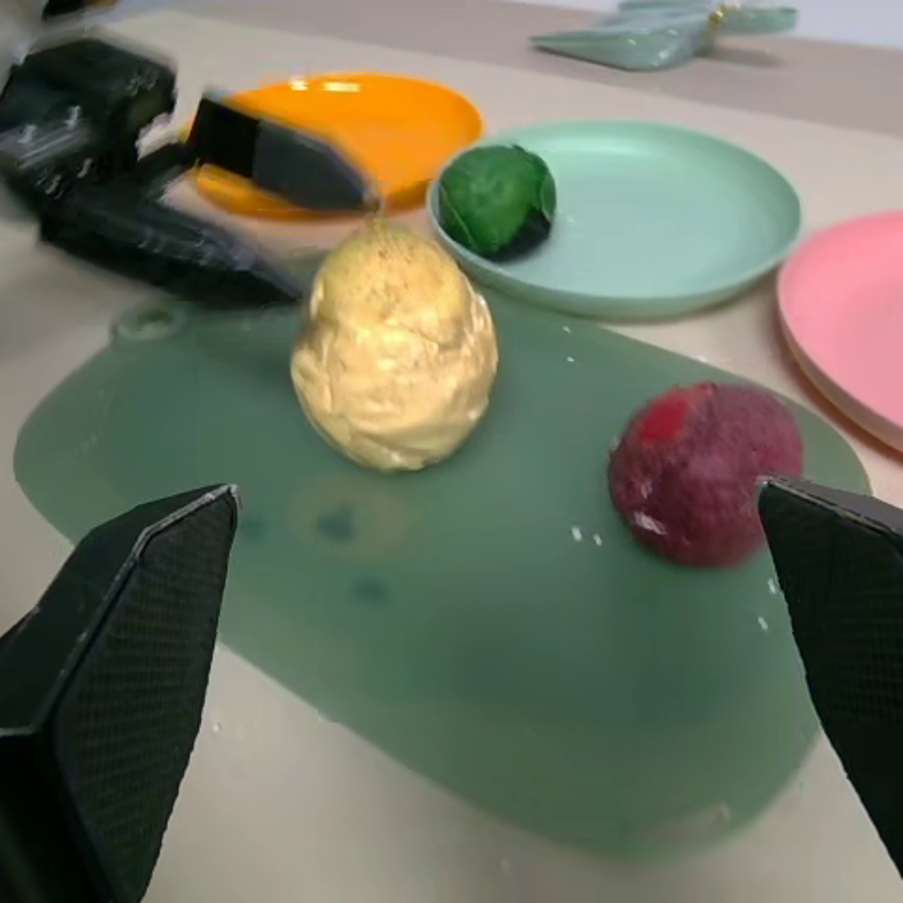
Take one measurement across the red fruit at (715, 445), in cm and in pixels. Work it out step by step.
Actual size ≈ 5.9 cm
Edges: (656, 552), (748, 388)
Apparent size = √((748 - 656)² + (552 - 388)²) = 188 px
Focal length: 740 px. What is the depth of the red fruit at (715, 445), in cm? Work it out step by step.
Depth = focal length · actual size / apparent size = 740 · 5.9 / 188 = 23.2 cm
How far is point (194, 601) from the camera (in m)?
0.08
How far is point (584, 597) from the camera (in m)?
0.24
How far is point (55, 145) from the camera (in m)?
0.22
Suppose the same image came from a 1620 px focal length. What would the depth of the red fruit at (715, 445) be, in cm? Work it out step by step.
Depth = focal length · actual size / apparent size = 1620 · 5.9 / 188 = 50.8 cm
